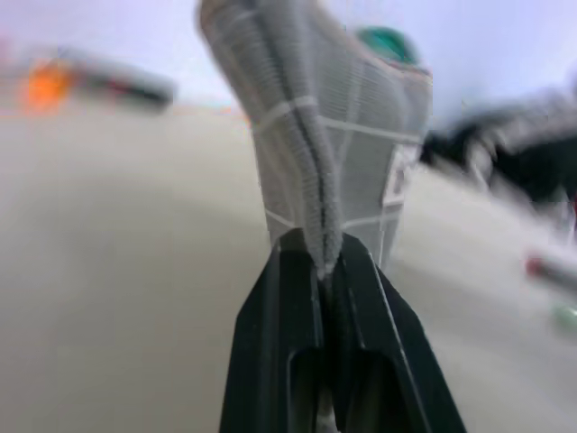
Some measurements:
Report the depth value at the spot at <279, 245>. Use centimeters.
7.2 cm

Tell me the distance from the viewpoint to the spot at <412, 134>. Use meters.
0.144 m

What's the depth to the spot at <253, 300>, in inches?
2.5 in

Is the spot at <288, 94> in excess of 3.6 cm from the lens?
yes

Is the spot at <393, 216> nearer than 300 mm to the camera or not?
yes

